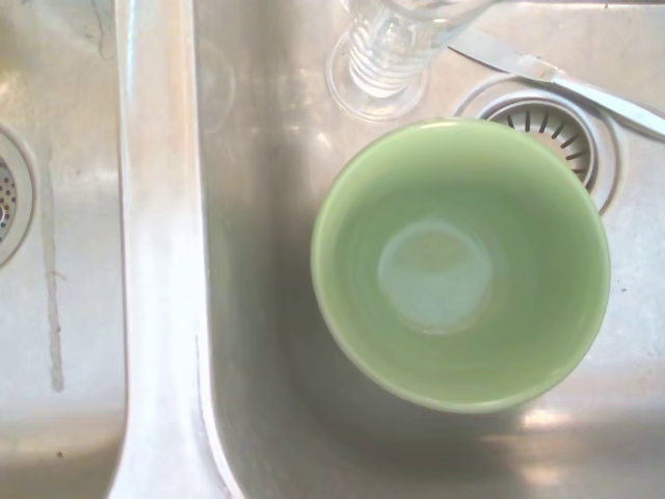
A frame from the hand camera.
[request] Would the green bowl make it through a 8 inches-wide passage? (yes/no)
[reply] yes
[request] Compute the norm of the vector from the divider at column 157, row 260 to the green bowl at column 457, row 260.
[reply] 9.2 inches
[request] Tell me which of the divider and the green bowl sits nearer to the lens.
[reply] the divider
